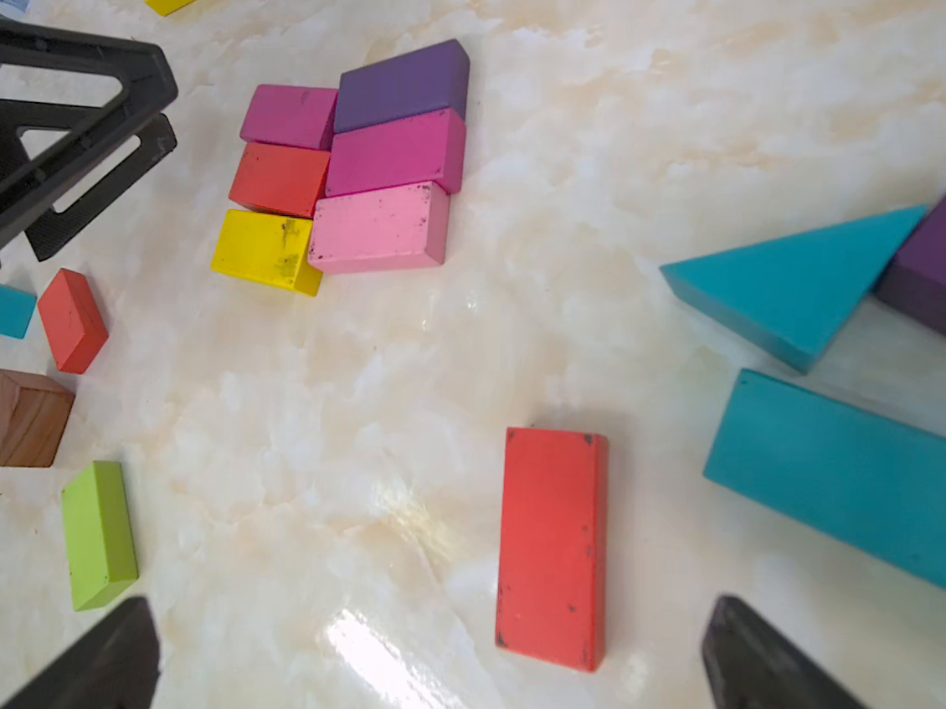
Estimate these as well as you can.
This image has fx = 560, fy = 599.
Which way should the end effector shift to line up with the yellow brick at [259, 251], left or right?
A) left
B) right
A) left

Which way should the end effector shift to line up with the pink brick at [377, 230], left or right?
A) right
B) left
B) left

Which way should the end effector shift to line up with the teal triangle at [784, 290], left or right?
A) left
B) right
B) right

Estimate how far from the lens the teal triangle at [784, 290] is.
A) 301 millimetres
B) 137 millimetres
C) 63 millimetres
B) 137 millimetres

